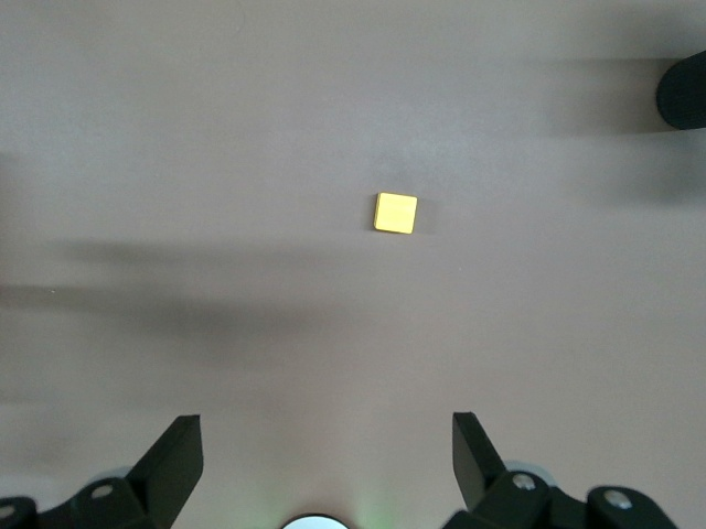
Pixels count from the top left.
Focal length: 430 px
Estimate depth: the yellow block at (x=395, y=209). About 576 mm from the camera.
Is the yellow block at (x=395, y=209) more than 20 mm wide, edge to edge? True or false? True
